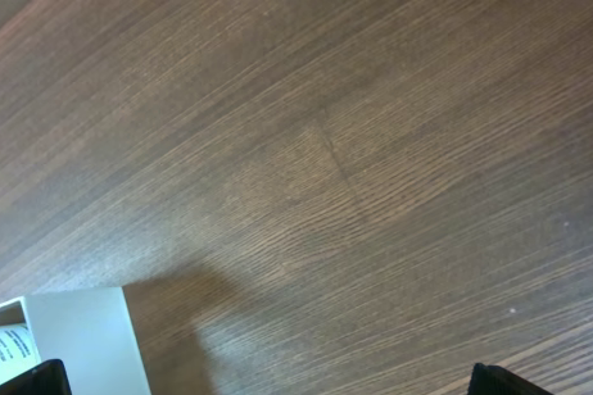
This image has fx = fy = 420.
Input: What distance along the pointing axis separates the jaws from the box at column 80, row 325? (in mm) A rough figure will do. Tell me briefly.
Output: 182 mm in the pointing direction.
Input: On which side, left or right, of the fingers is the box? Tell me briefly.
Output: From what I can see, left.
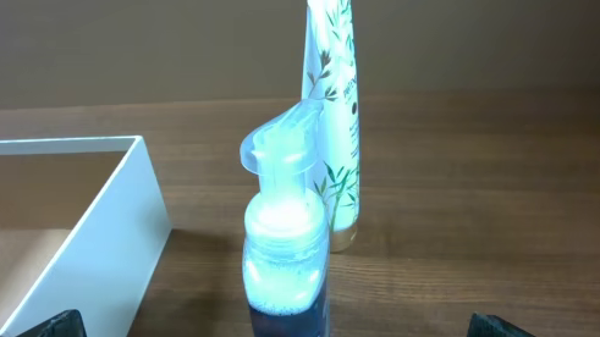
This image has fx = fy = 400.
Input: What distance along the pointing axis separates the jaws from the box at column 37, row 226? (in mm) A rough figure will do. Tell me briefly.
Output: 268 mm in the pointing direction.
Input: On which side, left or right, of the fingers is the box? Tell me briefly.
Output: From what I can see, left.
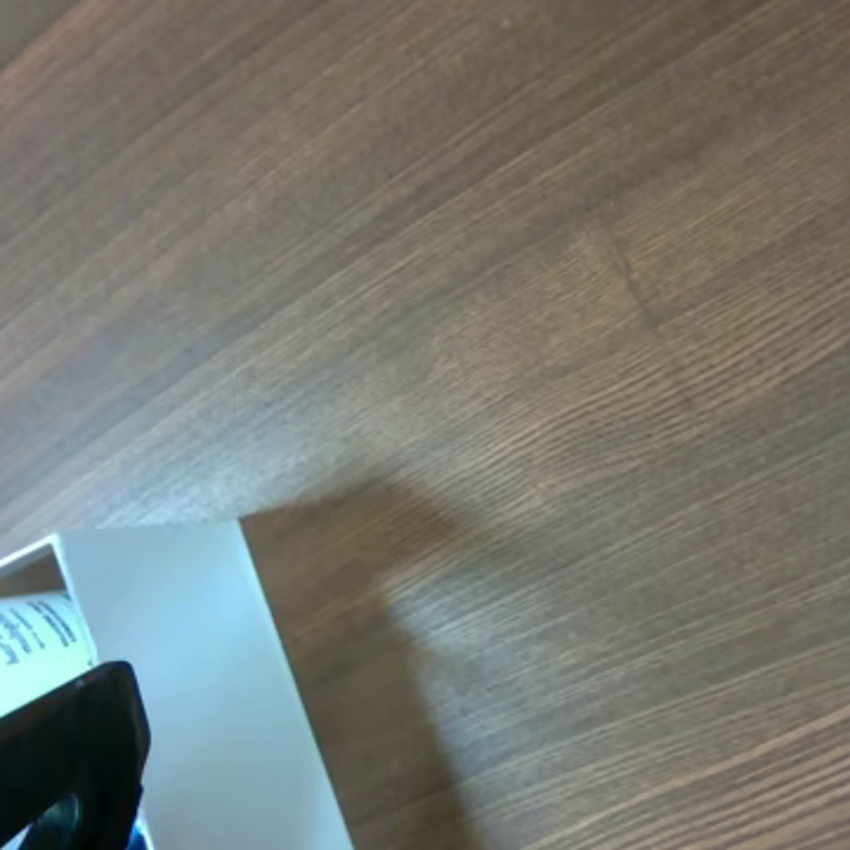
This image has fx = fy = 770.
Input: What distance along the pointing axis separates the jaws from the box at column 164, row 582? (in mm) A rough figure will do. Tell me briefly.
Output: 187 mm in the pointing direction.
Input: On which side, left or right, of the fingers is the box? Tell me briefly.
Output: From what I can see, left.
